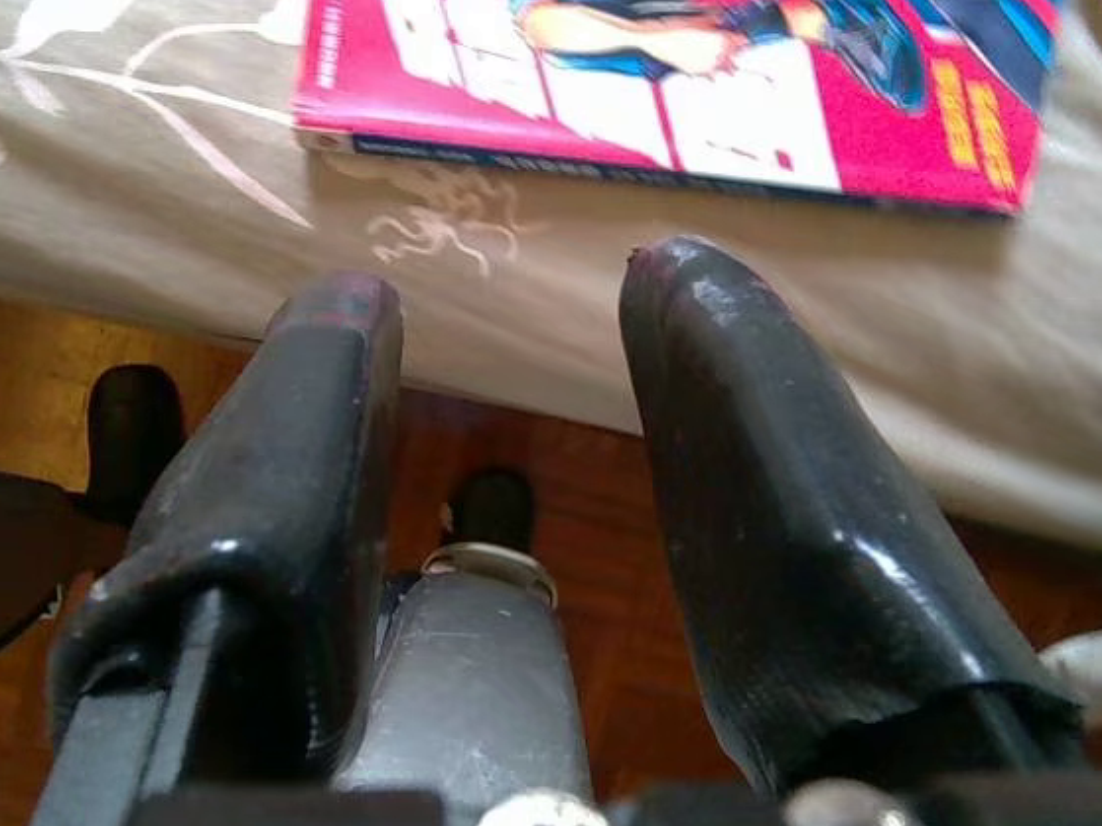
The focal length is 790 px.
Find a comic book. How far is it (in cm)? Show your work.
Location: (856, 58)
Edge pixels: (311, 4), (1049, 68)
Size in pixels = sqrt((1049 - 311)^2 + (68 - 4)^2) = 741 px
Real size ≈ 21.4 cm
Depth = focal length * real size / size in pixels = 790 * 21.4 / 741 = 22.8 cm
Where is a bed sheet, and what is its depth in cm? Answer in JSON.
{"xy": [81, 146], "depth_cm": 24.3}
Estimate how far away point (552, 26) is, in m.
0.23
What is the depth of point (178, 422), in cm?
69.4
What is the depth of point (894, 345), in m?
0.24
